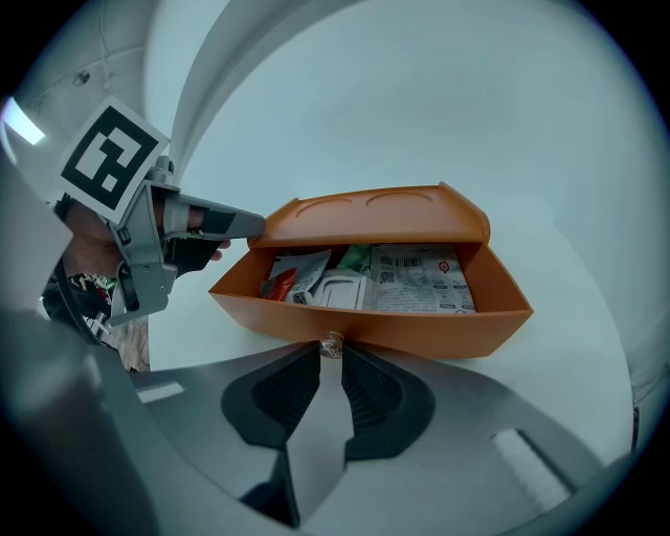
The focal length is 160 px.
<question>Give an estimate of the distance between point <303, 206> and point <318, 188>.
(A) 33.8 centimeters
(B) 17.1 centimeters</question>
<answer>A</answer>
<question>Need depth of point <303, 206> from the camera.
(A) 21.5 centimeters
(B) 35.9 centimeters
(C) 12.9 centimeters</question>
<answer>A</answer>
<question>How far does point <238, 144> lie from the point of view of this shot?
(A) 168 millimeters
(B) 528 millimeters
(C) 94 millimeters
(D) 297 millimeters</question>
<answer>B</answer>
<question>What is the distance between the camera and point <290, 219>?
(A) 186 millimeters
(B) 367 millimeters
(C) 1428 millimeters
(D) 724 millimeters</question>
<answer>A</answer>
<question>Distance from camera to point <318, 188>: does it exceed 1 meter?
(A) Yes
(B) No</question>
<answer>B</answer>
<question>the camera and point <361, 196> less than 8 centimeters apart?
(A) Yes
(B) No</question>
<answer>B</answer>
